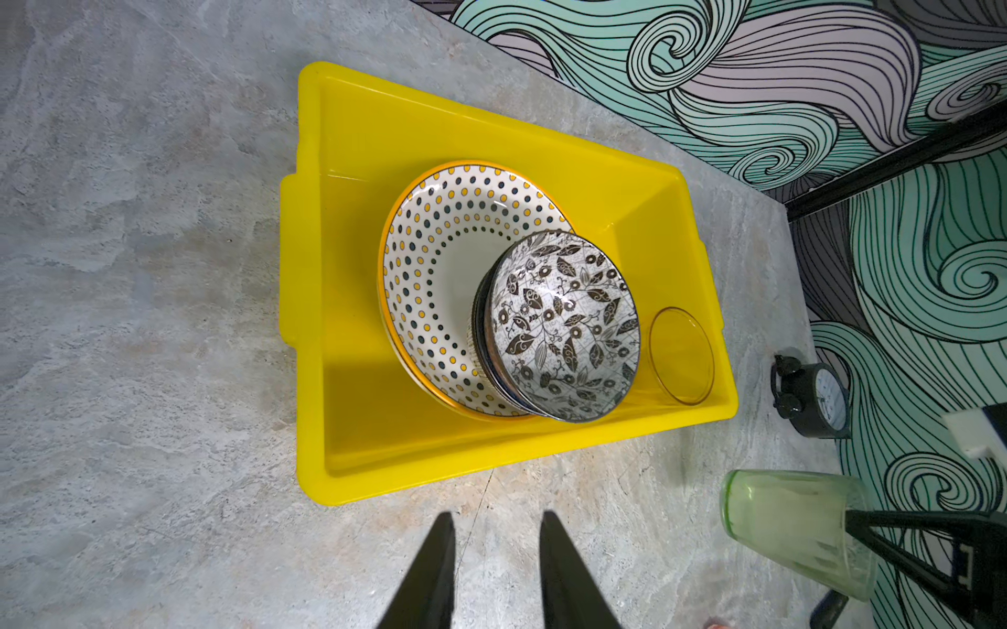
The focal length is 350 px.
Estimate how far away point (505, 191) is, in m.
0.32
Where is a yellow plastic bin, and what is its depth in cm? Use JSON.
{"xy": [386, 422], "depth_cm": 27.3}
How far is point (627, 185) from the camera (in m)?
0.38
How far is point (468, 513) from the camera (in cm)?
29.5
